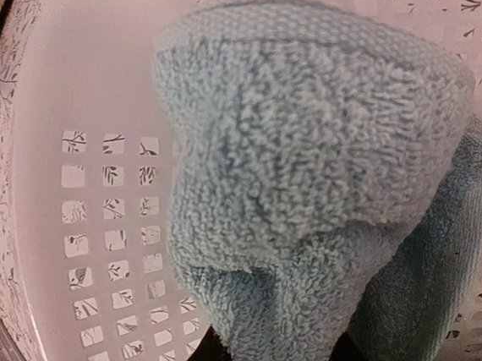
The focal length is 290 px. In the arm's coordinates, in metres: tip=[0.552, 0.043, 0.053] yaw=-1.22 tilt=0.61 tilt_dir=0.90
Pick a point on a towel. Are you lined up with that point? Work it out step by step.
Towel: at (318, 119)
Where the gripper would land if lowered vertically: (305, 268)
Error right in the image: about 0.023 m
Error up in the image: about 0.057 m
Image right, in the arm's axes = (cos(yaw), sin(yaw)) = (cos(-1.22), sin(-1.22)) = (0.344, -0.939)
Image up, in the arm's axes = (-sin(yaw), cos(yaw)) = (0.939, 0.344)
Move = error right * image right + error up * image up = 0.023 * (0.344, -0.939) + 0.057 * (0.939, 0.344) = (0.061, -0.002) m
Goal = tip + move = (0.552, 0.043) + (0.061, -0.002) = (0.613, 0.041) m
Length of the move = sqrt(0.061^2 + (-0.002)^2) = 0.061 m
Lined up (within 0.02 m)? 0.061 >= 0.02, so no
